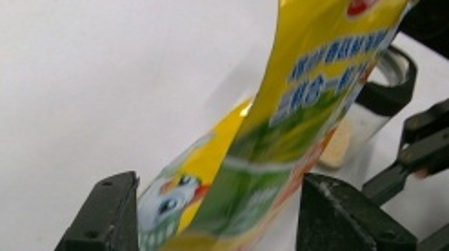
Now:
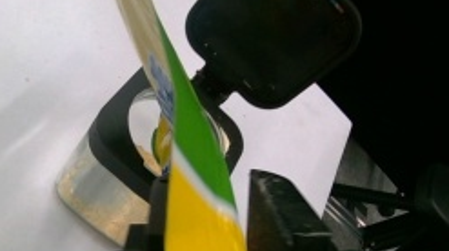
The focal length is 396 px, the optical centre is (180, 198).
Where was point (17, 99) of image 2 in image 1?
[227, 77]
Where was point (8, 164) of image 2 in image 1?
hidden
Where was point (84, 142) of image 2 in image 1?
hidden
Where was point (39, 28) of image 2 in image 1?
[226, 34]
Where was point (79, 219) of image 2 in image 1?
hidden
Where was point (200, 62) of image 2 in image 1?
hidden
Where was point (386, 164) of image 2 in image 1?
out of view
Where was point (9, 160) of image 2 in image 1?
hidden
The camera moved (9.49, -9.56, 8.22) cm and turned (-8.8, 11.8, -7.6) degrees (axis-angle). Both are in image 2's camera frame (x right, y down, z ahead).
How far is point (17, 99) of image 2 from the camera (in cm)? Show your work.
In image 1: (227, 77)
Lens distortion: small
With the camera's turn undone = (227, 77) rotated by (8.8, -11.8, 7.6) degrees = (166, 10)
Shift in x = 166 - 17 = 149 px
Pixels from centre = 166 - 180 = -14 px
Depth = (focal length * move right - pixels from centre * move ahead) / shift = (396 * 9.49 - (-14) * 8.22) / 149 = (3758.04 - (-115.08)) / 149 = 3873.12 / 149 = 26.0 cm
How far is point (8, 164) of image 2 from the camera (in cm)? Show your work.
In image 1: hidden, so can't triangulate
Estimated depth ~ 23.8 cm
